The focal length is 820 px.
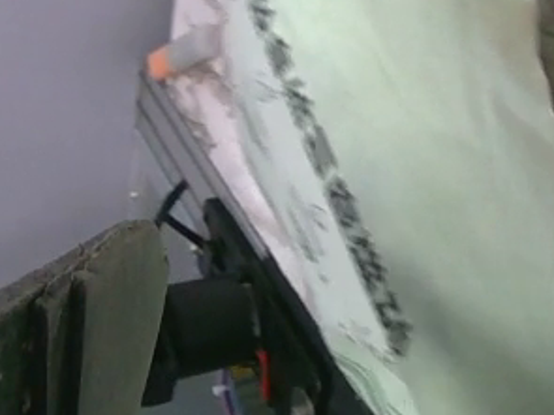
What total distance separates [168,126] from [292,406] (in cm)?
29.3

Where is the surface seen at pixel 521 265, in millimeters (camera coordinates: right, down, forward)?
(39, 9, 128)

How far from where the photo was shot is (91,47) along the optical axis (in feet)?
2.434

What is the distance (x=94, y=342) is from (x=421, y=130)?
66mm

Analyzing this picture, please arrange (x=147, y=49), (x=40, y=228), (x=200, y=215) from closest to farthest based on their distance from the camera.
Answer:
(x=200, y=215)
(x=147, y=49)
(x=40, y=228)

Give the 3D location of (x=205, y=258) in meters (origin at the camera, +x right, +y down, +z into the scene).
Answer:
(-0.050, 0.036, 0.632)

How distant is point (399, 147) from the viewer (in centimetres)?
15.0

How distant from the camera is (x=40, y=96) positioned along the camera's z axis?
75.1 cm

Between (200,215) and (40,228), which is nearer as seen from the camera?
(200,215)

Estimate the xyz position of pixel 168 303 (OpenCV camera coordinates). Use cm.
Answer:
(-6.6, 5.9, 54.3)

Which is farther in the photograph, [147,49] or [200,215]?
[147,49]

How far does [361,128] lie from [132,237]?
4.7cm

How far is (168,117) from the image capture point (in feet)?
2.370

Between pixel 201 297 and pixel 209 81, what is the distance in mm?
168

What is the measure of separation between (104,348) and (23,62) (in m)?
0.645

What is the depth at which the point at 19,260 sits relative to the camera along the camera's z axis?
848mm

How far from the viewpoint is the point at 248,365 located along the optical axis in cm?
58.5

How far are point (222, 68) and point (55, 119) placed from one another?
240mm

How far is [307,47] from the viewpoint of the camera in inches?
6.87

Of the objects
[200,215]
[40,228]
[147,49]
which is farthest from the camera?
[40,228]

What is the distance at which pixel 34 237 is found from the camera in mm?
838

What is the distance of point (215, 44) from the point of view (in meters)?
0.595
